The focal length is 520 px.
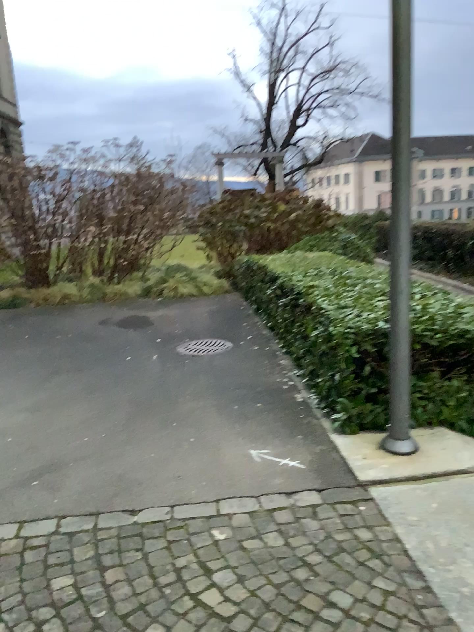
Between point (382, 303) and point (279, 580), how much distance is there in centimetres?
225

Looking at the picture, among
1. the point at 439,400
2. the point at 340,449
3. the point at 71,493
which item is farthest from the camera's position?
the point at 439,400

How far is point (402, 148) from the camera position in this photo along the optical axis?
2656 mm

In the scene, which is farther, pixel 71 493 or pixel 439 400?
pixel 439 400

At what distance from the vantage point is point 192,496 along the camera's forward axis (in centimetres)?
274

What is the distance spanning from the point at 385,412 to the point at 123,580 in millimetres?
1925

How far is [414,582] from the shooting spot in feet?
6.85

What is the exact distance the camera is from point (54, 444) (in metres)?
3.42

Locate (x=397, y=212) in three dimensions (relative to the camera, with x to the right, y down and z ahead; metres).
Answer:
(0.86, -0.52, 2.81)

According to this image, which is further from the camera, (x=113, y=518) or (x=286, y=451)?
(x=286, y=451)

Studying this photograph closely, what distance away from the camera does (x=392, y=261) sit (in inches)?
112

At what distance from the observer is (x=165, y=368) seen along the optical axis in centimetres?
494

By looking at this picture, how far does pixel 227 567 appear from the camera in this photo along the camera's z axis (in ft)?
7.25

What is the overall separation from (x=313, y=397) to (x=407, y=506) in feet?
4.66

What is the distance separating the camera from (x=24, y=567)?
7.43 feet

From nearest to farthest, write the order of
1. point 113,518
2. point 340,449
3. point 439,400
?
point 113,518
point 340,449
point 439,400

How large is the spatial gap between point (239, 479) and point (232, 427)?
2.24 ft

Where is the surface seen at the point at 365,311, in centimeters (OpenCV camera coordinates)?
(93, 1, 378)

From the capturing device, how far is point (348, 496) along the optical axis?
8.84ft

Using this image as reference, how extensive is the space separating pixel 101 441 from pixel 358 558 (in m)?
1.85

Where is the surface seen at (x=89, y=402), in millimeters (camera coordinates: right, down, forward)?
(-1160, 736, 4141)

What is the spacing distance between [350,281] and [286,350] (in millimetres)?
864
